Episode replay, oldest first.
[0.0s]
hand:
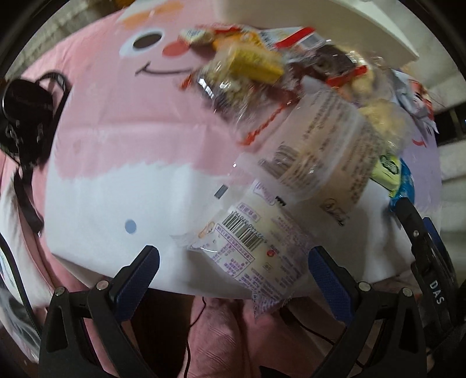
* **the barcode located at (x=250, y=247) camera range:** 17 cm
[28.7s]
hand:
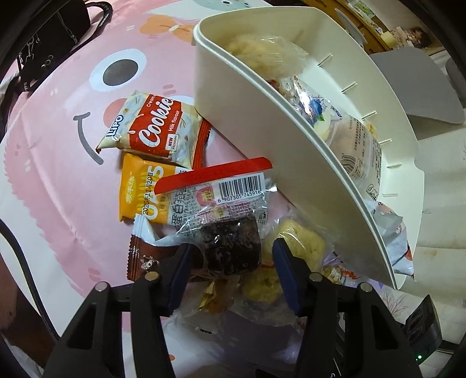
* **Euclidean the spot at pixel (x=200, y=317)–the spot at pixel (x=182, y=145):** 15 cm
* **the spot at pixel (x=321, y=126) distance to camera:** 15 cm
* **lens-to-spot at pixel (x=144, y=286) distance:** 7 cm
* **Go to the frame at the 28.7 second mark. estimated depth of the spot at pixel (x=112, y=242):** 12 cm
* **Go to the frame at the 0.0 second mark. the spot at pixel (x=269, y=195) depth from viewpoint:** 17 cm
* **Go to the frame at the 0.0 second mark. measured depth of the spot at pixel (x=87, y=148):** 17 cm
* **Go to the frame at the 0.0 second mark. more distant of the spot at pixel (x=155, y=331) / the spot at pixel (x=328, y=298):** the spot at pixel (x=155, y=331)
